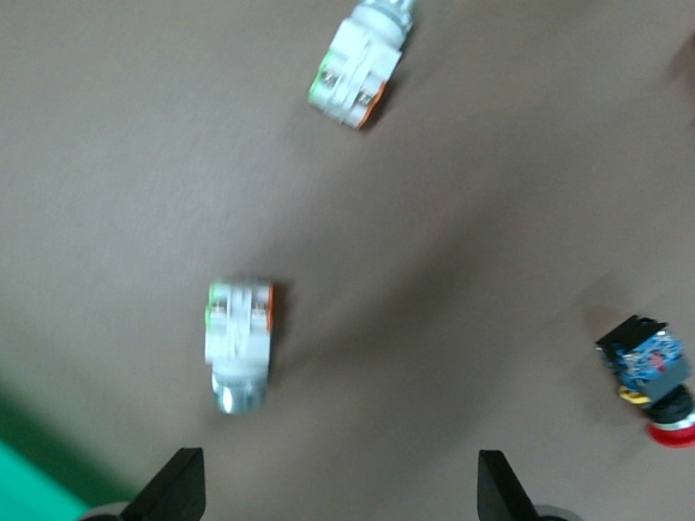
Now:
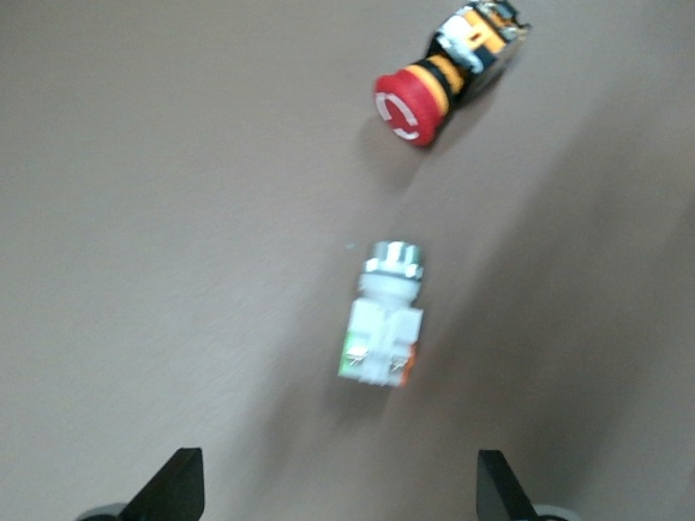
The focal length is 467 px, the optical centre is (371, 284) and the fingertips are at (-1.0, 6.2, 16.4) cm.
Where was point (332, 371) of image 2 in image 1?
[302, 95]
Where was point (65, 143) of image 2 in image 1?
out of view
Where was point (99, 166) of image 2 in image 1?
out of view
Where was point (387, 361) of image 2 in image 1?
[356, 90]
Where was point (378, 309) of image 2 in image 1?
[363, 35]
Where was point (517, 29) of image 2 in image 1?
out of view
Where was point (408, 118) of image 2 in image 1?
out of view
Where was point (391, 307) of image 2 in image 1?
[375, 40]
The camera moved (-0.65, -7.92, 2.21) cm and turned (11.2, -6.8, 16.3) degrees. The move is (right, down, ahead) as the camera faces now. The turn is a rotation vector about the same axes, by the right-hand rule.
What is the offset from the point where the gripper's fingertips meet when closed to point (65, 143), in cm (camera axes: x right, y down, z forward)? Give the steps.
In image 1: out of view, so can't triangulate
Estimated depth ≈ 23.5 cm
Right of the camera ≈ -15.6 cm
Down from the camera ≈ -7.2 cm
From the fingertips = (right, down, depth) − fingertips = (-15.6, -7.2, 23.5) − (-1.0, 6.2, 16.4) = (-14.6, -13.4, 7.1) cm
Between the fingers? no
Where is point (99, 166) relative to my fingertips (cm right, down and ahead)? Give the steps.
In image 1: out of view, so can't triangulate
Estimated depth ≈ 23.5 cm
Right of the camera ≈ -13.9 cm
Down from the camera ≈ -6.0 cm
From the fingertips = (right, down, depth) − fingertips = (-13.9, -6.0, 23.5) − (-1.0, 6.2, 16.4) = (-12.9, -12.2, 7.1) cm
Between the fingers? no
